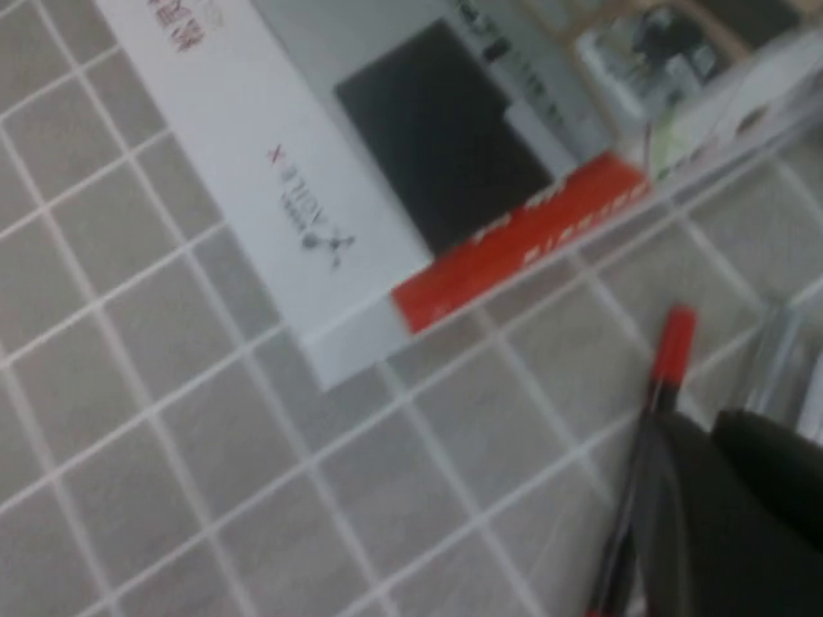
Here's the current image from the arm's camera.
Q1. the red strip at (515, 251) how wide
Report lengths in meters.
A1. My estimate is 0.021 m.

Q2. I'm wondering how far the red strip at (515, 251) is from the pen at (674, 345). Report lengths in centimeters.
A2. Roughly 6.3 cm in a straight line.

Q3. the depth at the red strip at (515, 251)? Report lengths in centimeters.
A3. 27.0 cm from the camera.

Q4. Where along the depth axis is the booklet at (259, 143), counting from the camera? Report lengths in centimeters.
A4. Looks like 29.1 cm.

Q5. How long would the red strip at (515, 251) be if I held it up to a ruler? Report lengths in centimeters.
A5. around 9.8 cm

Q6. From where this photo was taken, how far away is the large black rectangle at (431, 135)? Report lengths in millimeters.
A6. It's about 282 mm away.

